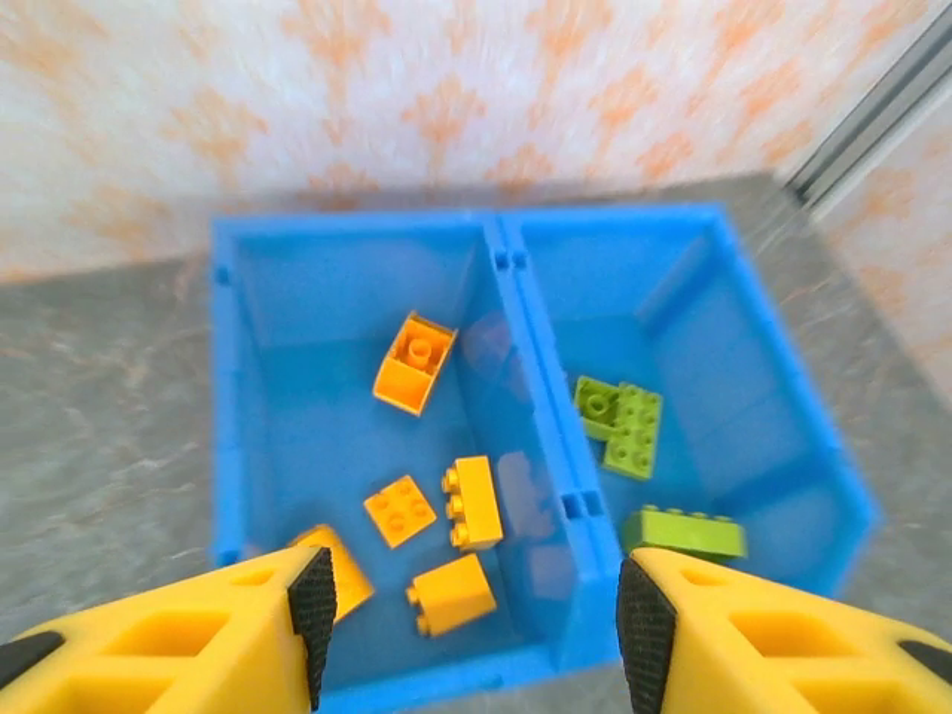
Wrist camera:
left/right distance from the fingertips to the orange lego at <418, 353>
[m] Leave out the unit. Use signs: + is right.
-0.04

If the end effector travels 0.1 m straight along where it's pointed, does it stop short of the orange lego at <418, 353>?
Yes.

